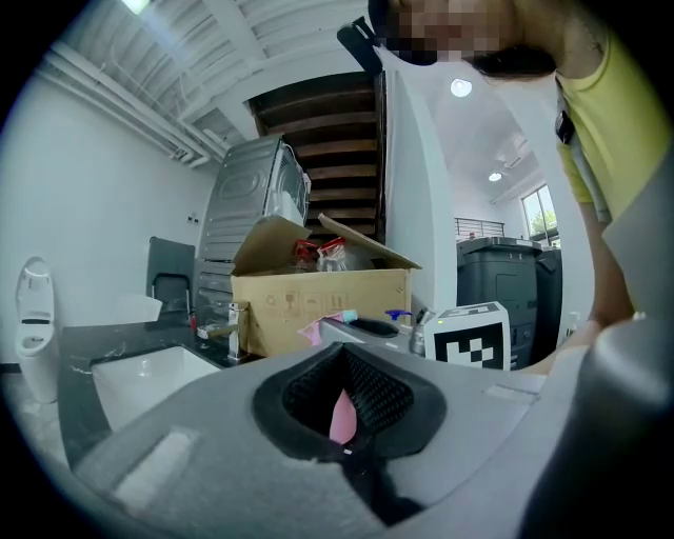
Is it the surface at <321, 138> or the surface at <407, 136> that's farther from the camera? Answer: the surface at <321, 138>
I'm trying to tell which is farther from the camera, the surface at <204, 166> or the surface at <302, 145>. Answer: the surface at <204, 166>
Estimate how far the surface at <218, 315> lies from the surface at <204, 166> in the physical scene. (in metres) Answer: 2.46 m
